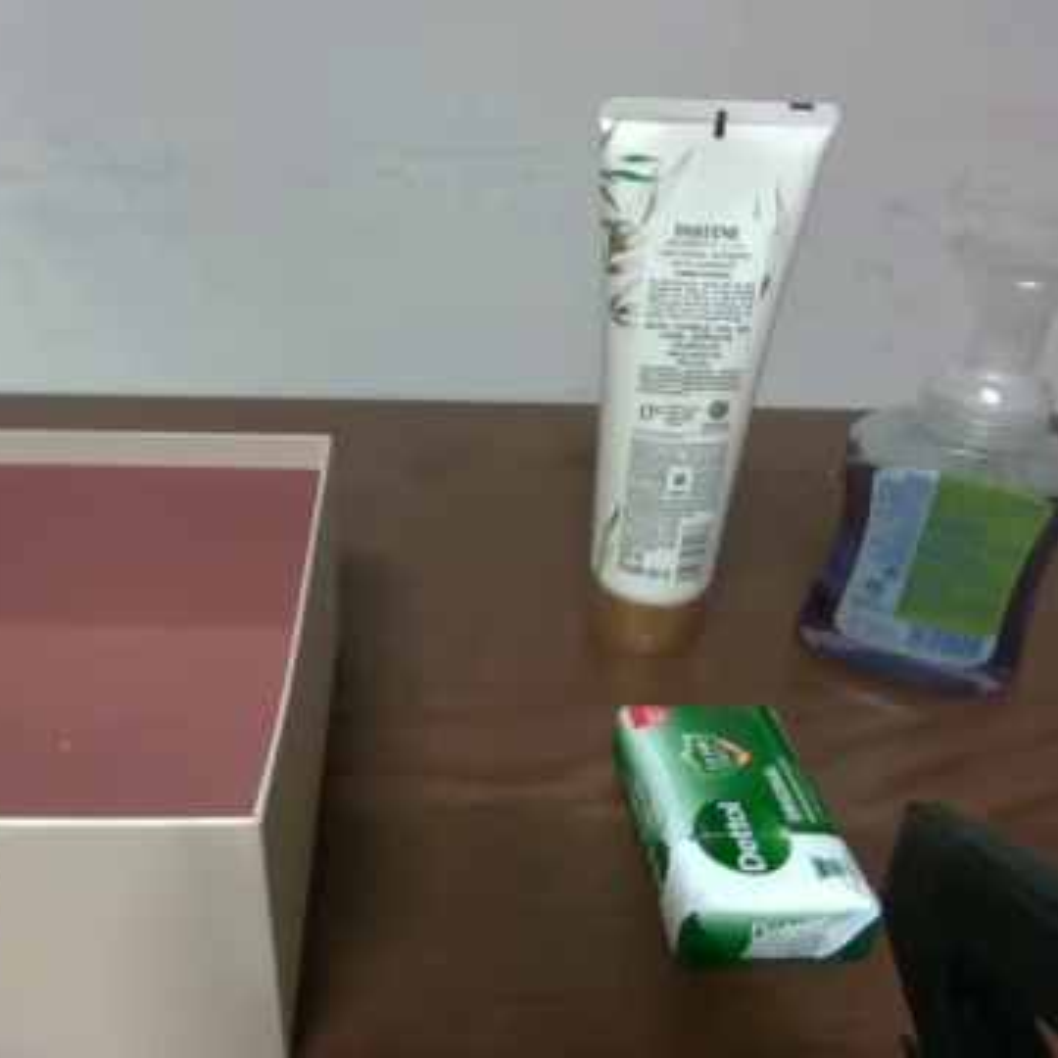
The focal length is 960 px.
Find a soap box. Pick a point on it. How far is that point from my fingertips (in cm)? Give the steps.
Where the fingertips would meet: at (412, 875), depth ≈ 9.5 cm
Soap box: at (765, 894), depth ≈ 26.2 cm
Forward = object depth − fingertip depth = 26.2 − 9.5 = 16.7 cm
Right of the fingertips ≈ 9.7 cm
Down from the fingertips ≈ 6.7 cm
Straight-line distance = √(forward² + right² + down²) = √(16.7² + 9.7² + 6.7²) = 20.4 cm
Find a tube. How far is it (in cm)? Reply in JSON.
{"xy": [706, 163], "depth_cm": 31.5}
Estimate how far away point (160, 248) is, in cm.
57.8
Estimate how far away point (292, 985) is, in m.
0.250
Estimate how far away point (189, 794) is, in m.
0.325
